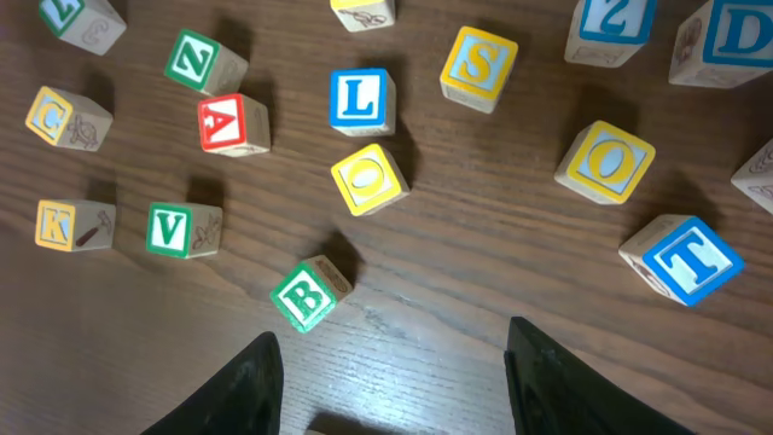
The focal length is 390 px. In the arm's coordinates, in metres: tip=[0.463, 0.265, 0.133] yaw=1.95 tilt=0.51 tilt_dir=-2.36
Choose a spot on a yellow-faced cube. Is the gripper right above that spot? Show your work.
Yellow-faced cube: at (368, 179)
Spot straight below the gripper: (434, 284)
Error right in the picture ≈ -0.031 m
Error up in the picture ≈ 0.058 m
Picture right, in the arm's axes = (cos(yaw), sin(yaw)) = (cos(1.95), sin(1.95)) = (-0.370, 0.929)
Picture up, in the arm's axes = (-sin(yaw), cos(yaw)) = (-0.929, -0.370)
Move = error right × picture right + error up × picture up = -0.031 × (-0.370, 0.929) + 0.058 × (-0.929, -0.370) = (-0.042, -0.050) m
Goal = tip + move = (0.463, 0.265) + (-0.042, -0.050) = (0.421, 0.215) m
Length of the move = √((-0.042)² + (-0.050)²) = 0.065 m
Lined up (within 0.02 m)? 0.065 ≥ 0.02, so no
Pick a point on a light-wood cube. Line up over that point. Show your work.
Light-wood cube: at (68, 120)
Spot straight below the gripper: (434, 284)
Error right in the picture ≈ -0.231 m
Error up in the picture ≈ 0.101 m
Picture right, in the arm's axes = (cos(yaw), sin(yaw)) = (cos(1.95), sin(1.95)) = (-0.370, 0.929)
Picture up, in the arm's axes = (-sin(yaw), cos(yaw)) = (-0.929, -0.370)
Move = error right × picture right + error up × picture up = -0.231 × (-0.370, 0.929) + 0.101 × (-0.929, -0.370) = (-0.008, -0.252) m
Goal = tip + move = (0.463, 0.265) + (-0.008, -0.252) = (0.455, 0.013) m
Length of the move = √((-0.008)² + (-0.252)²) = 0.252 m
Already lined up (within 0.02 m)? 0.252 ≥ 0.02, so no
